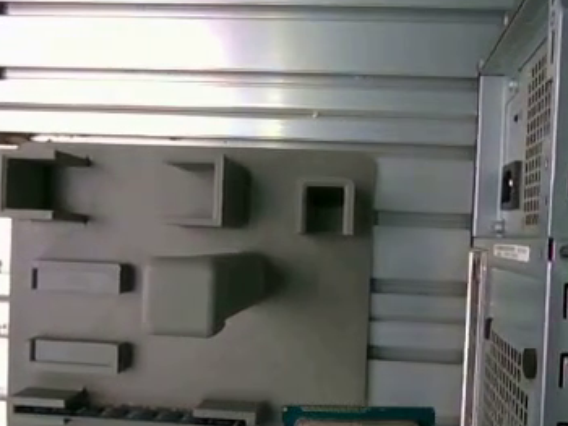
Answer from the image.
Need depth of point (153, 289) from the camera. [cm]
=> 24.2 cm
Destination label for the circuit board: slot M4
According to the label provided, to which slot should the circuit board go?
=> The circuit board should go to slot M4.
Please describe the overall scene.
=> A grey board with several raised holders and blocks lies on a ridged, silver-coloured metal surface. A metal chassis with perforated panels stands along the right side, and part of a green circuit board is visible at the bottom edge.
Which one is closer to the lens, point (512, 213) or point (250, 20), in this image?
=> point (512, 213)
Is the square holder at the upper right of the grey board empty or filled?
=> The square holder appears to be empty.
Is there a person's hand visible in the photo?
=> No, there is no person's hand visible in the photo.
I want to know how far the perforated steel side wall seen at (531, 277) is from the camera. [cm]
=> 21.4 cm
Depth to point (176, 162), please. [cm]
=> 35.7 cm
